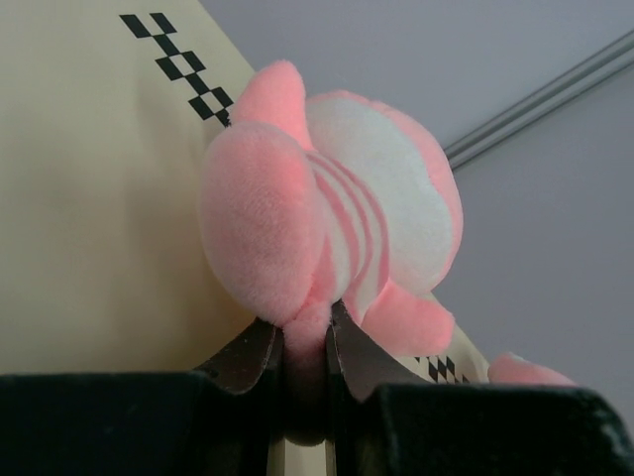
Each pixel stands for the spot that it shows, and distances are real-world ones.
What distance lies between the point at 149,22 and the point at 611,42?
51.5 cm

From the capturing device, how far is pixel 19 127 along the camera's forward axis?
0.407 feet

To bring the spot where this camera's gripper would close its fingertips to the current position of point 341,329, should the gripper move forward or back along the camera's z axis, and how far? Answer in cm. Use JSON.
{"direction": "back", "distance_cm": 5.0}

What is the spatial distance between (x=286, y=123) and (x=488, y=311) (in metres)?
0.540

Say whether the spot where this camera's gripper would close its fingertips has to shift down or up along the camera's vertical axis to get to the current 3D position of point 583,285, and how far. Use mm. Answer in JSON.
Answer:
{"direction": "down", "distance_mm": 40}

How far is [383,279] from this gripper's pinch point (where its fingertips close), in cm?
3.6

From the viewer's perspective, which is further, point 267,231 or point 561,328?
point 561,328

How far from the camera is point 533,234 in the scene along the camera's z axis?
539mm

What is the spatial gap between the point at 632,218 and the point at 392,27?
39.0 centimetres

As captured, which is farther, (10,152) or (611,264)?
(611,264)

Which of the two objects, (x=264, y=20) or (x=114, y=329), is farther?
(x=264, y=20)

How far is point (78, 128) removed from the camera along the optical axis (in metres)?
0.141

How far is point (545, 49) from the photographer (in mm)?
467

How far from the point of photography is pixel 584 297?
534 millimetres

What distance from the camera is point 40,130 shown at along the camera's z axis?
0.130m

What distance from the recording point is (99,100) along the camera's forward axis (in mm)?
156

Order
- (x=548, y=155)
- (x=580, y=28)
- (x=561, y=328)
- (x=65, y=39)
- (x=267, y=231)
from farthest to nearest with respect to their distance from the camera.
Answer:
(x=561, y=328), (x=548, y=155), (x=580, y=28), (x=65, y=39), (x=267, y=231)

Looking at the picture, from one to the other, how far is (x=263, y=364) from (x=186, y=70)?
0.191m

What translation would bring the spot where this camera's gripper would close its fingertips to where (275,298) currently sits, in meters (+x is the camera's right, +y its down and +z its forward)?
(-0.007, -0.004, -0.043)

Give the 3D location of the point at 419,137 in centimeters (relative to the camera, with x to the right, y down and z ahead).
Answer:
(4.8, -4.9, 18.2)

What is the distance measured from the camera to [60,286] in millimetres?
111

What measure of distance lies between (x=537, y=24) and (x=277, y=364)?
1.771ft

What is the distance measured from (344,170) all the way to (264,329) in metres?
0.083

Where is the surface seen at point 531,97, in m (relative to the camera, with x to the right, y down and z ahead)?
(0.278, -0.186, 0.498)

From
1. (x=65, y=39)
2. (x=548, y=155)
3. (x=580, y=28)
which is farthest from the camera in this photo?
(x=548, y=155)

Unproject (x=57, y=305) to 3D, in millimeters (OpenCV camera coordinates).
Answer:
(-73, 18, 109)

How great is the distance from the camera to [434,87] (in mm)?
507
